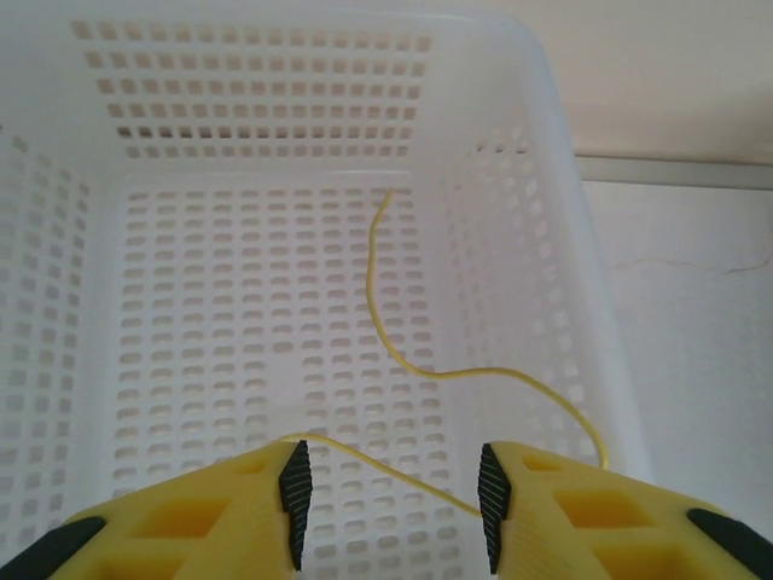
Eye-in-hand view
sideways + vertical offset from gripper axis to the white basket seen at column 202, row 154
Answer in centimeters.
Shift 10.8 cm left and 2.5 cm up.

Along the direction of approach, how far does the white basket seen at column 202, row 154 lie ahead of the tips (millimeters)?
Around 205 mm to go.

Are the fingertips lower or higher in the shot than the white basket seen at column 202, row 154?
The fingertips are lower in the shot.

